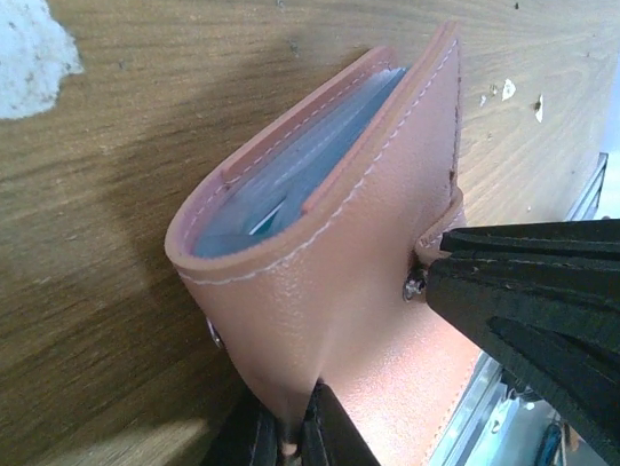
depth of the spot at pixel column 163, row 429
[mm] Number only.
75

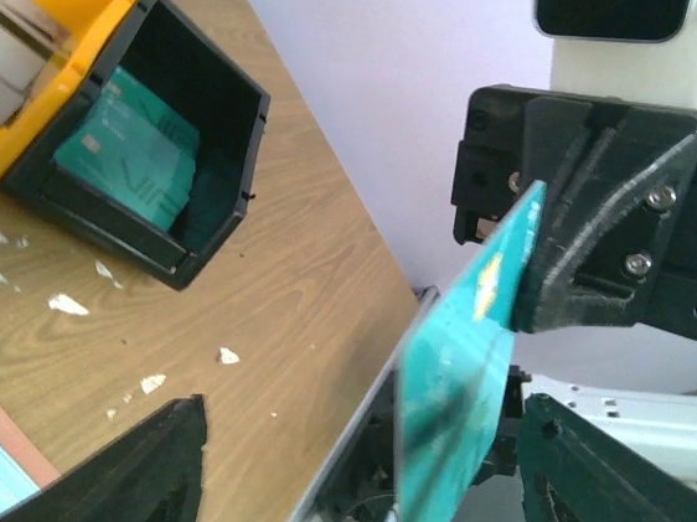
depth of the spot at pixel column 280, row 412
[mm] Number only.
393

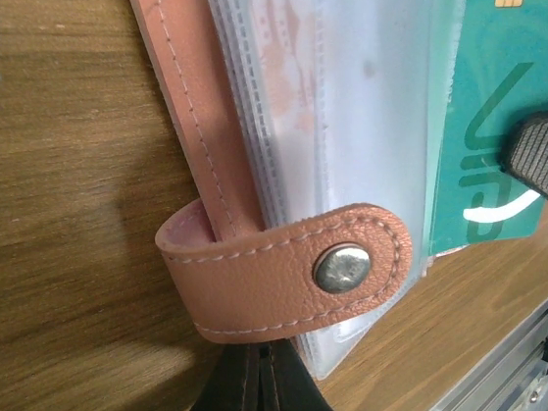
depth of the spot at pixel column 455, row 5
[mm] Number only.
96

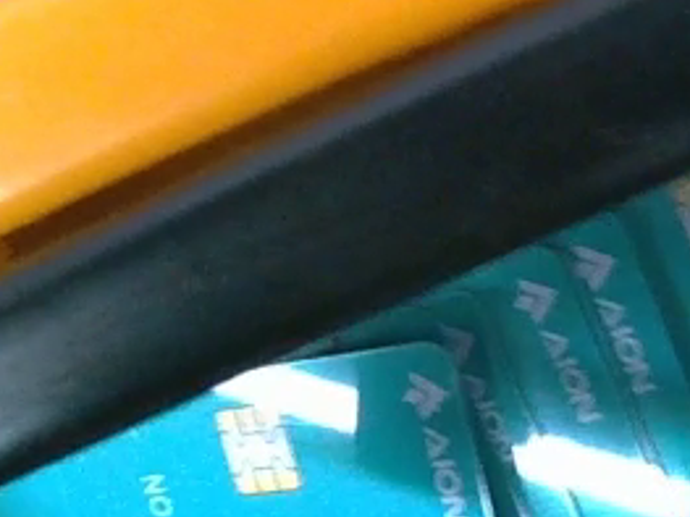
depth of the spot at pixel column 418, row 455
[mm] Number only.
117

